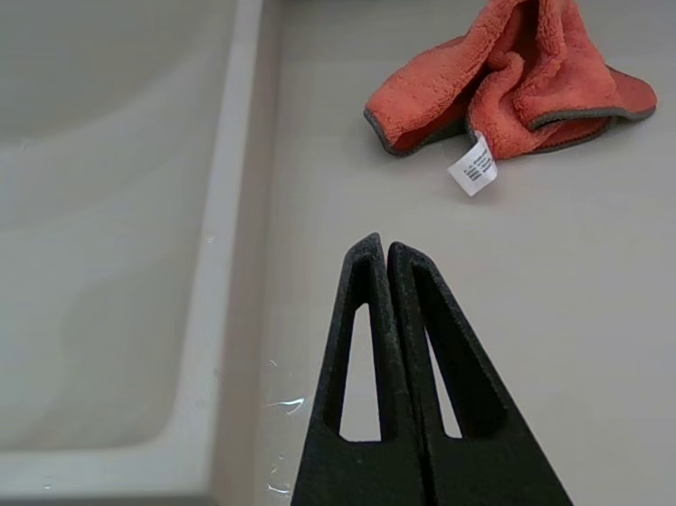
Between the point at (98, 284) and the point at (45, 99), the one closer to the camera is the point at (98, 284).
The z-distance from the camera to the point at (15, 105) is forty-one centimetres.
The point at (435, 4) lies at roughly forty centimetres from the camera.
From the point at (45, 99) to the point at (33, 14) it is six centimetres.
A string stretched from the point at (90, 69) to the point at (435, 4) would measure twenty-three centimetres.
The point at (15, 105) and the point at (98, 284) are sixteen centimetres apart.
From the viewpoint of this photo, the point at (33, 14) is thirty-seven centimetres away.
